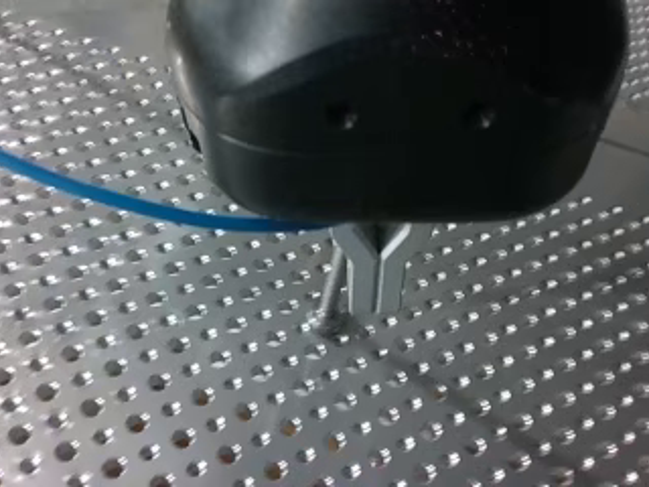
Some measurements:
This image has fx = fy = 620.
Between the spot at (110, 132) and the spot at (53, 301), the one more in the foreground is the spot at (53, 301).
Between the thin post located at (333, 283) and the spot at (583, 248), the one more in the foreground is the thin post located at (333, 283).
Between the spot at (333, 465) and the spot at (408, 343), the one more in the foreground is the spot at (333, 465).
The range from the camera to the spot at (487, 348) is 30.5 centimeters.
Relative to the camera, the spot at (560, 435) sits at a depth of 28.1 centimeters.
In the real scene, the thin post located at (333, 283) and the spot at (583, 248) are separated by 17.2 centimeters, point to point.
